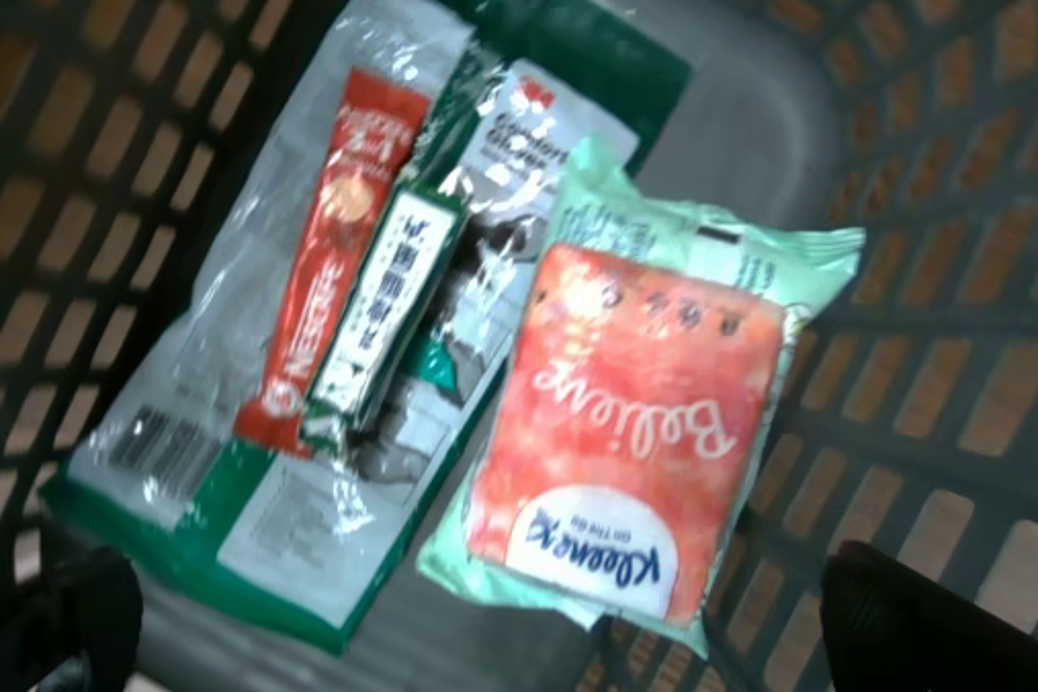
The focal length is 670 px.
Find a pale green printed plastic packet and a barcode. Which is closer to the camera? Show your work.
Pale green printed plastic packet: at (791, 265), depth ≈ 16.7 cm
Barcode: at (166, 449), depth ≈ 26.7 cm
Compare the depths: 16.7 < 26.7
Closer: pale green printed plastic packet
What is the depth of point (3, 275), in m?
0.20
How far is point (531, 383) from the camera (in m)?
0.15
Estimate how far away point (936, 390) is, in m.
0.16
